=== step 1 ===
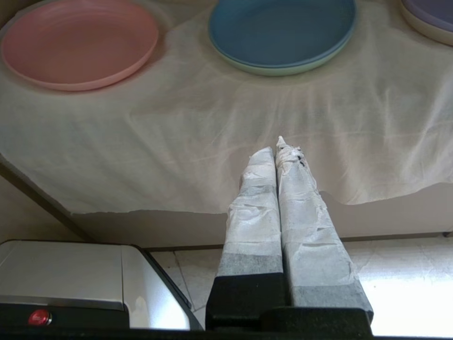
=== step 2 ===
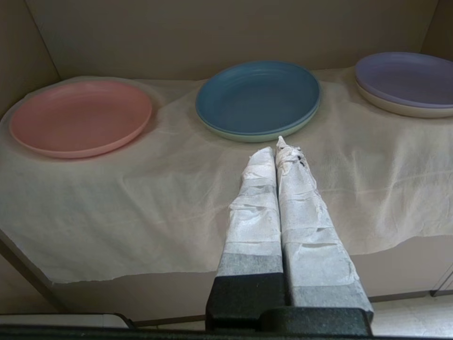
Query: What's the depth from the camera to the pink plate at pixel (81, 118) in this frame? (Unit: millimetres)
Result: 510
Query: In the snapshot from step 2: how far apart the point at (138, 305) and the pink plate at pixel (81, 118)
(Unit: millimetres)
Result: 396
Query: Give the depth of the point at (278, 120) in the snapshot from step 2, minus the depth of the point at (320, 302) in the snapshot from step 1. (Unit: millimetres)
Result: 378
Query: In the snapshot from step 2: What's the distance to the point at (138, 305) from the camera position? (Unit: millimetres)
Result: 649
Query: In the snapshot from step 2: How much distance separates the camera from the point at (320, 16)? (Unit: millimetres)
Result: 587
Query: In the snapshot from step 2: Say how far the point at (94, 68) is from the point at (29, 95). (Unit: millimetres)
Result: 167
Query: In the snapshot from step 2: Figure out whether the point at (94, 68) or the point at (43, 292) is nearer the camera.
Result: point at (43, 292)
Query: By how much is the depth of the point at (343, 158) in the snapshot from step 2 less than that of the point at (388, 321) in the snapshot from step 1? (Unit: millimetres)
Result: 195
